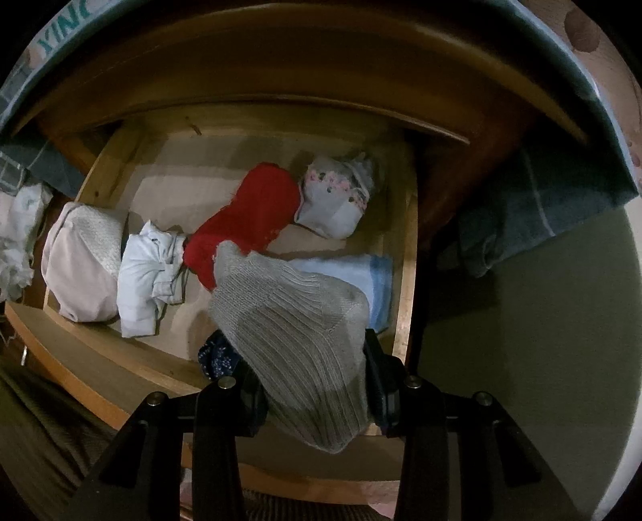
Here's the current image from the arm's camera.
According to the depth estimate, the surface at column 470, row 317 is 24.6 centimeters from the camera.
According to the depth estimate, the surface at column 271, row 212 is 19.5 centimeters from the camera.
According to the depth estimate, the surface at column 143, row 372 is 13.4 centimeters from the camera.
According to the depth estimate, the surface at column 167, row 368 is 15.5 centimeters from the camera.
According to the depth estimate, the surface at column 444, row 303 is 31.1 centimeters from the camera.
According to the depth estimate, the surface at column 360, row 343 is 10.1 centimeters from the camera.
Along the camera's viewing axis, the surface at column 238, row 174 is 26.0 centimeters out.
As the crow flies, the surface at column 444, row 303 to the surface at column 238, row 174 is 31.4 centimeters.
